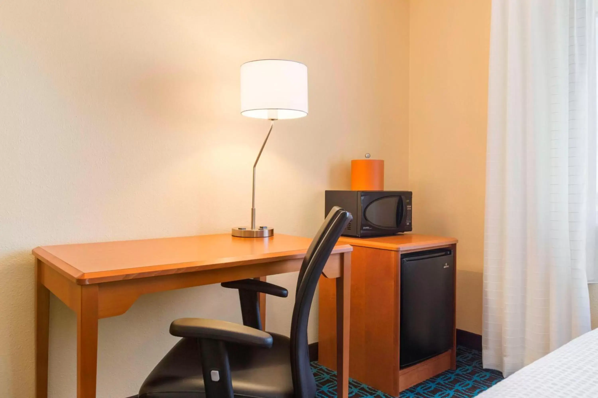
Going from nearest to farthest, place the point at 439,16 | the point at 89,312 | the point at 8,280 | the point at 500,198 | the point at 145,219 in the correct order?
the point at 89,312
the point at 8,280
the point at 145,219
the point at 500,198
the point at 439,16

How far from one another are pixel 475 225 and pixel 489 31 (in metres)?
1.17

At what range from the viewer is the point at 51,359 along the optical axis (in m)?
1.71

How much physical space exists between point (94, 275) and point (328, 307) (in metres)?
1.48

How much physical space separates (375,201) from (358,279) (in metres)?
0.42

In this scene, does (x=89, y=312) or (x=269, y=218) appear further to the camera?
(x=269, y=218)

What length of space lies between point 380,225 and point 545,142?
91cm

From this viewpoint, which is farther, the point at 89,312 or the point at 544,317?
the point at 544,317

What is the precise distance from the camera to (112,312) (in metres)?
1.21

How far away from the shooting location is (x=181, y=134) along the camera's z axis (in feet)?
6.61

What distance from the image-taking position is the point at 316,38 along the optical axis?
2.50 m

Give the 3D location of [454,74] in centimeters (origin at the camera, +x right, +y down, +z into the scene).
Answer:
(99, -80, 274)

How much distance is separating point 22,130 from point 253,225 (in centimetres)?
100

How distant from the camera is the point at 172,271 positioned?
1.30m

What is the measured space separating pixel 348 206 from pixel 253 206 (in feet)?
1.81

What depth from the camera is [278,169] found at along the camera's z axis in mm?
2350

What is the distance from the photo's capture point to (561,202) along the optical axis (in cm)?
204

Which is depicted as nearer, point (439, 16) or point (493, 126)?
point (493, 126)

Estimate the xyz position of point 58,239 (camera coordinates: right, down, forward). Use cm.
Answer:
(-96, 16, 172)

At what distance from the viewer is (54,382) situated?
171 cm

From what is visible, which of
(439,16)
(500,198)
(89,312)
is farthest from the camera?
(439,16)

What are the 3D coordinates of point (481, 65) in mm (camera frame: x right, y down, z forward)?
(1101, -808, 2600)

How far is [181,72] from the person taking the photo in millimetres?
2008
